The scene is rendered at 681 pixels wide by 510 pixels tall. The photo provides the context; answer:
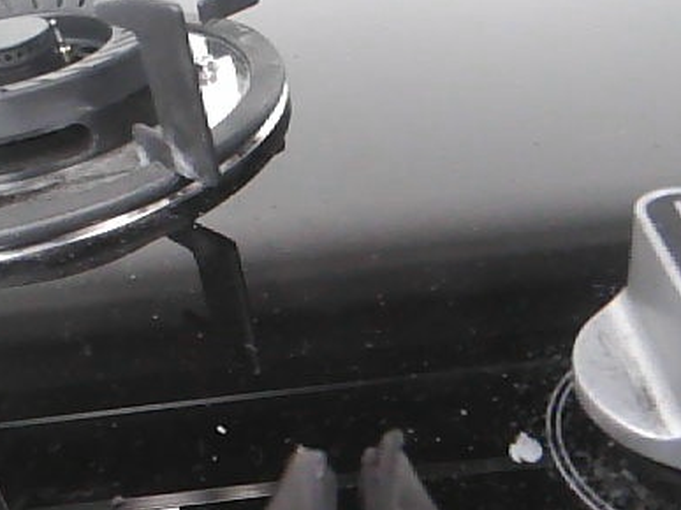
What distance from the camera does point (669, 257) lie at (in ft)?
0.472

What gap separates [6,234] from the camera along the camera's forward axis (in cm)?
24.6

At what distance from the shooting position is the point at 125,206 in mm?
254

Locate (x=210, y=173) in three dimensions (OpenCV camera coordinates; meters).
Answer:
(-0.037, -0.024, 0.250)

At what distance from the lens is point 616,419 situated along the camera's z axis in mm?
148

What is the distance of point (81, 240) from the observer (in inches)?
9.84

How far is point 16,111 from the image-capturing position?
0.887 feet

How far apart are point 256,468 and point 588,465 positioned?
0.063 meters

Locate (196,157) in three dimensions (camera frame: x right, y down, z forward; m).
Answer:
(-0.041, -0.028, 0.248)

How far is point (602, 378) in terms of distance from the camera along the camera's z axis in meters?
0.155

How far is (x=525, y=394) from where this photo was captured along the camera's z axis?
0.176 metres

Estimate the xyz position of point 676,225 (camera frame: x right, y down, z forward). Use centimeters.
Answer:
(5.8, -0.5, 15.0)

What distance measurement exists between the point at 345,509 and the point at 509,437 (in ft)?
0.254

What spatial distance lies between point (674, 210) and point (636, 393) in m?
0.033

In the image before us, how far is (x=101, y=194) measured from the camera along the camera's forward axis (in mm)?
255
